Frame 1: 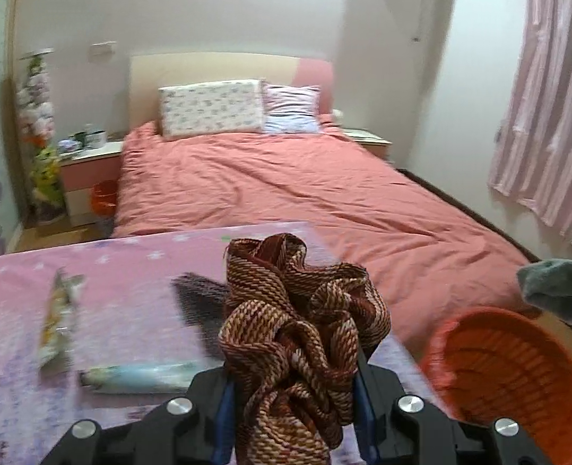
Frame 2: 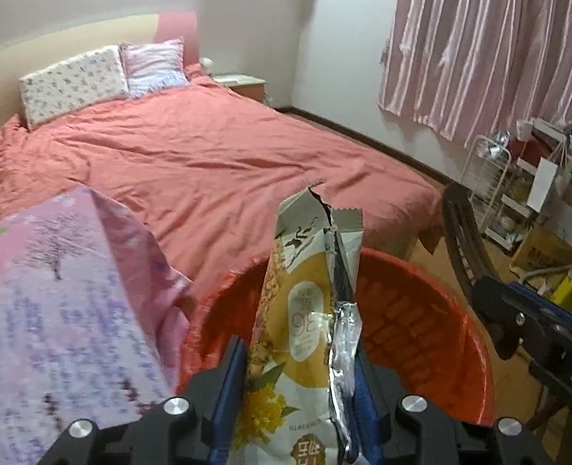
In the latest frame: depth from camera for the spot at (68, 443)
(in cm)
5.1
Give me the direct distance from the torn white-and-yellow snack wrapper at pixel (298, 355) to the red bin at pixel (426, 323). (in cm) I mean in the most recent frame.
28.0
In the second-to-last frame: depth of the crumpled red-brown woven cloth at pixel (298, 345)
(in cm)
9.5
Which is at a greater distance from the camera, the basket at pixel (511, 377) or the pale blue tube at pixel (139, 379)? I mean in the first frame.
basket
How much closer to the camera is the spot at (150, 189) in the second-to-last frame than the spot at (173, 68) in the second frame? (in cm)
68.1
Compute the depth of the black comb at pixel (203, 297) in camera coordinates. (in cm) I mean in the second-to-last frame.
37.1
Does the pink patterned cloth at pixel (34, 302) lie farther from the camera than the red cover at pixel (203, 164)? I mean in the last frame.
Nope
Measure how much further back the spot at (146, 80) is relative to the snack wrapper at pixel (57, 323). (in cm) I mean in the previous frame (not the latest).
156.3
